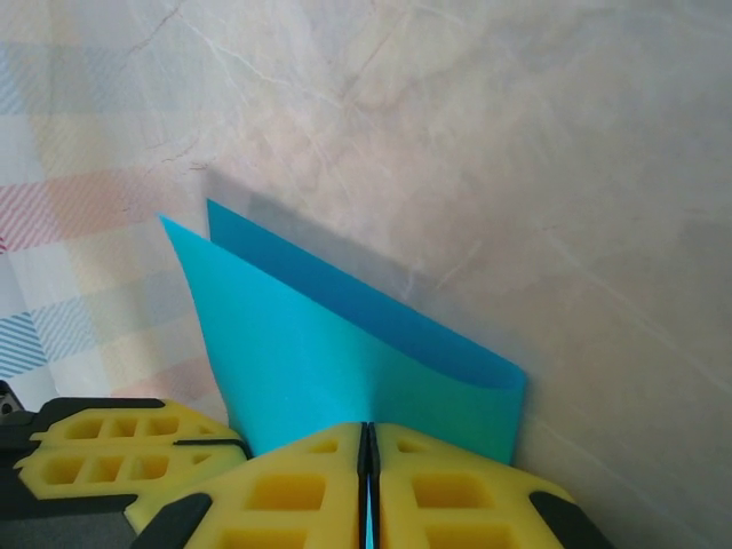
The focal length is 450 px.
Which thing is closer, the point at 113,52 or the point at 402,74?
the point at 402,74

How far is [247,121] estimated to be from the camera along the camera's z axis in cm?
9.8

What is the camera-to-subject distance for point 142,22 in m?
0.119

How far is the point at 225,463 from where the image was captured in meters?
0.144

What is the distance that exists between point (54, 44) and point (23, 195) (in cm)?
20.9

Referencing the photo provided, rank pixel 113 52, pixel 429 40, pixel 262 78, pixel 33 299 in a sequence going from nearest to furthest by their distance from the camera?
1. pixel 429 40
2. pixel 262 78
3. pixel 113 52
4. pixel 33 299

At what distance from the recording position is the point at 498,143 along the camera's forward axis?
0.059m

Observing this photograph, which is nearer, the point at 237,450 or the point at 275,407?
the point at 275,407

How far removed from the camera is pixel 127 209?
175mm

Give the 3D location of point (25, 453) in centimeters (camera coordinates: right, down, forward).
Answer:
(-10.2, 5.4, 13.6)

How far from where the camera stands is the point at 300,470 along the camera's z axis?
0.070 metres

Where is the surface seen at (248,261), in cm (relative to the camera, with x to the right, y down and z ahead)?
(-2.9, -0.4, 11.6)

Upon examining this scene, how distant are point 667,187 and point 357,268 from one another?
0.171 ft

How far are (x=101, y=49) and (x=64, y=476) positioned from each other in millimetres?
134

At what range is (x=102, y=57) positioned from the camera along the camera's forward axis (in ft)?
0.480

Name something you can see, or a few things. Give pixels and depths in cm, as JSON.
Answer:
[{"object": "sheet", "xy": [344, 356], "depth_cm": 9.3}]

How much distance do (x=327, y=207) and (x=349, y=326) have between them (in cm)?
2.4

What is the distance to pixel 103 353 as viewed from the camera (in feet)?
0.974
